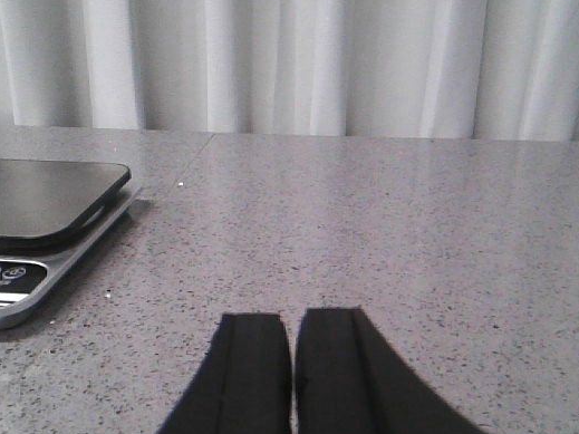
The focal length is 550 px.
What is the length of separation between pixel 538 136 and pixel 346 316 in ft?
2.21

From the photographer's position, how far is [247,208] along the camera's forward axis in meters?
0.47

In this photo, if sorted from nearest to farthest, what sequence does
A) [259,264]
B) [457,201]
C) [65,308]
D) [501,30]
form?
1. [65,308]
2. [259,264]
3. [457,201]
4. [501,30]

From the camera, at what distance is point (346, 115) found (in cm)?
72.9

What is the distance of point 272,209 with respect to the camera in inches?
18.44

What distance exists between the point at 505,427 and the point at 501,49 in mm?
546

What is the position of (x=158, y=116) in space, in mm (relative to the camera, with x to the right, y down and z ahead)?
(-179, -138, 748)

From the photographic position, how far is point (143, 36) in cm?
70.2

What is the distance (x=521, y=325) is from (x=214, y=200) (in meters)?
0.27

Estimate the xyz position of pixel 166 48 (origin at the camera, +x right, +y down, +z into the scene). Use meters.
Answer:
(-0.162, -0.223, 0.721)

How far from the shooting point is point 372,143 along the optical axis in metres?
0.68

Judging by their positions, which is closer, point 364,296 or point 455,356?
point 455,356

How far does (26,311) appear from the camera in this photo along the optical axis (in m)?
0.29

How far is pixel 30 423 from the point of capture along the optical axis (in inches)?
9.28

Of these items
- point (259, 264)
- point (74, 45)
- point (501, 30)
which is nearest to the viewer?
point (259, 264)

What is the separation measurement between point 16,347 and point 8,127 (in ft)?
1.74

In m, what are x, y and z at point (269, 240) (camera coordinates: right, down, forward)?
(-0.015, 0.018, 0.411)

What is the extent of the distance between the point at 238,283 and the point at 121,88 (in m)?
0.46

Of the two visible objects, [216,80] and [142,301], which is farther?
[216,80]

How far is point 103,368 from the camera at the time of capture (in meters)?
0.27

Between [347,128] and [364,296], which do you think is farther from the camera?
[347,128]

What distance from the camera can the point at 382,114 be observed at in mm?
722

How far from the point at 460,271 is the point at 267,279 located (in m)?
0.13
